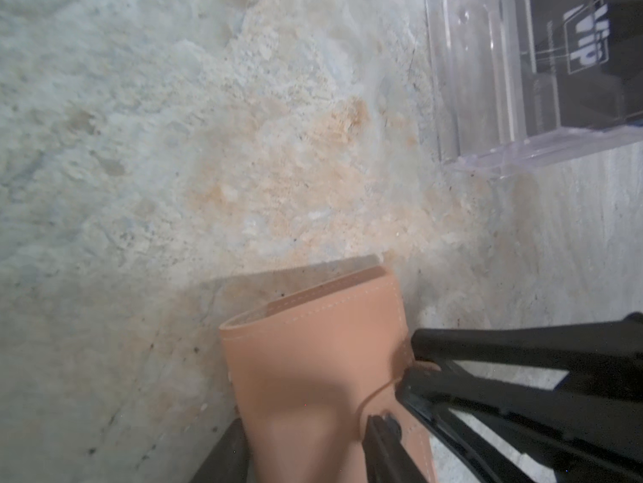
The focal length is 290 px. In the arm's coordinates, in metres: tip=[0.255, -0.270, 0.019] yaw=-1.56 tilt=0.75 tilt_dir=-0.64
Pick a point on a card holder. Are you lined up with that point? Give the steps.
Card holder: pixel (311, 350)
Going straight down, the gripper lands at: (306, 431)
Gap right in the picture ≈ -0.002 m
Gap up in the picture ≈ 0.025 m
Picture right, in the arm's axes = (cos(yaw), sin(yaw)) = (cos(-1.56), sin(-1.56)) = (0.011, -1.000)
Picture up, in the arm's axes = (-sin(yaw), cos(yaw)) = (1.000, 0.011)
Move = gap right × picture right + gap up × picture up = -0.002 × (0.011, -1.000) + 0.025 × (1.000, 0.011) = (0.025, 0.002) m
New position = tip + move = (0.255, -0.270) + (0.025, 0.002) = (0.280, -0.268) m
Length of the move = √(0.025² + 0.002²) = 0.025 m
Lined up (within 0.02 m)? 0.025 ≥ 0.02, so no
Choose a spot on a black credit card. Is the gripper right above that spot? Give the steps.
Black credit card: pixel (602, 63)
Going straight down, the gripper lands at: (306, 431)
Gap right in the picture ≈ 0.136 m
Gap up in the picture ≈ 0.145 m
Picture right, in the arm's axes = (cos(yaw), sin(yaw)) = (cos(-1.56), sin(-1.56)) = (0.011, -1.000)
Picture up, in the arm's axes = (-sin(yaw), cos(yaw)) = (1.000, 0.011)
Move = gap right × picture right + gap up × picture up = 0.136 × (0.011, -1.000) + 0.145 × (1.000, 0.011) = (0.146, -0.134) m
New position = tip + move = (0.255, -0.270) + (0.146, -0.134) = (0.401, -0.404) m
Length of the move = √(0.146² + (-0.134)²) = 0.198 m
Lined up (within 0.02 m)? 0.198 ≥ 0.02, so no
